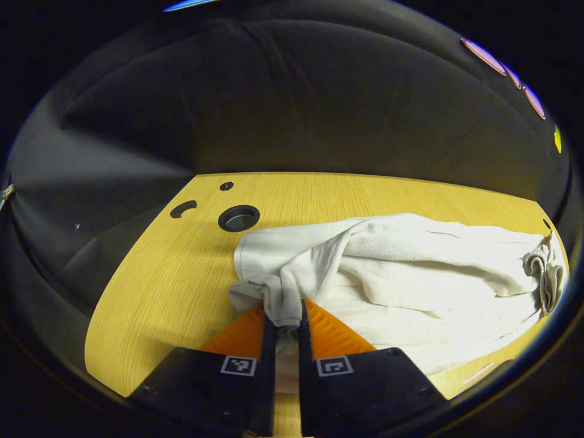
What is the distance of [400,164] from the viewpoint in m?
0.277

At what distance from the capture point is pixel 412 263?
0.149 m

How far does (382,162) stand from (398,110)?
109 millimetres

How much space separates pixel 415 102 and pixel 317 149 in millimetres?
169

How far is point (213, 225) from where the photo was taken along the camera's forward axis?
22.3cm

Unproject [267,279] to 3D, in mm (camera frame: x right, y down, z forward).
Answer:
(-17, 50, 134)

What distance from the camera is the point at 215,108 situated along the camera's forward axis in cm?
20.6

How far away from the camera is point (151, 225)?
8.88 inches

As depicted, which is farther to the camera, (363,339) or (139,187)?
(139,187)

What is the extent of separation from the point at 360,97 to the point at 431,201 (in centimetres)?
20.9

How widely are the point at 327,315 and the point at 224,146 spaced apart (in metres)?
0.292

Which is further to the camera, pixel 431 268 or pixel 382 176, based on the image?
pixel 382 176

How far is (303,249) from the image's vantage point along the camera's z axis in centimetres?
17.1

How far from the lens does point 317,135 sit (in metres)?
0.248

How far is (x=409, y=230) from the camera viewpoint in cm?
16.7

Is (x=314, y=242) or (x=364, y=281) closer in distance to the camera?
(x=364, y=281)

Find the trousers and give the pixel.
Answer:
(417, 267)

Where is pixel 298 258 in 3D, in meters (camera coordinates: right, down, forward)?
(0.006, 0.037, 0.155)
